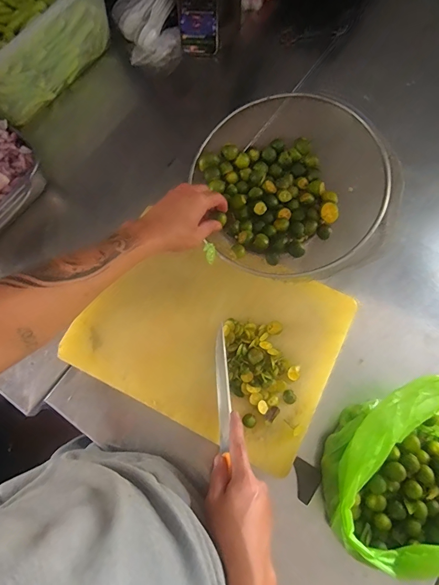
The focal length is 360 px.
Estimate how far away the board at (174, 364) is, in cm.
57.1
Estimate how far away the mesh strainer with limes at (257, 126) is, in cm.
59.1
